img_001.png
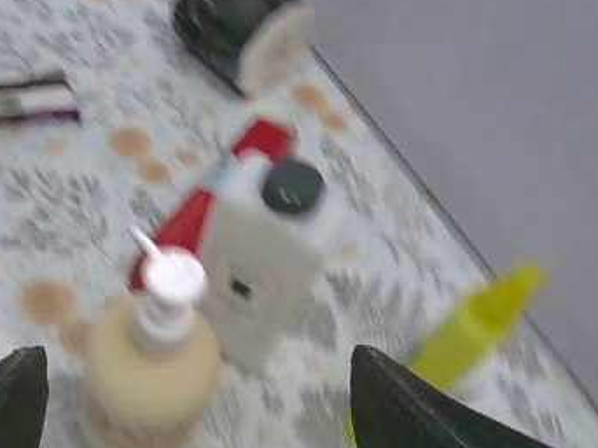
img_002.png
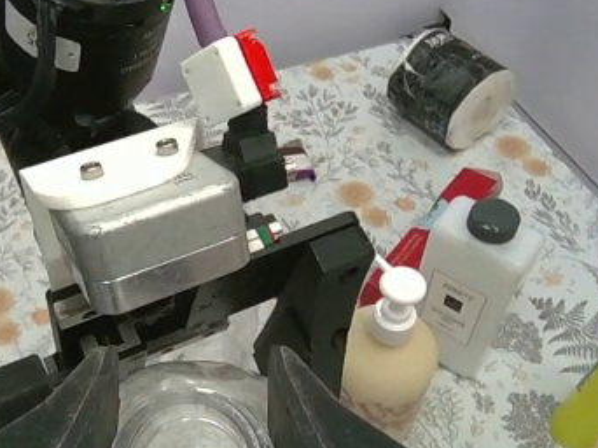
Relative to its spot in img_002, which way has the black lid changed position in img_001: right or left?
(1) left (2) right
1
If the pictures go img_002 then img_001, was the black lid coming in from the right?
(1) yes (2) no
1
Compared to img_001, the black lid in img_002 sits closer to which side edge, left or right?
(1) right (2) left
1
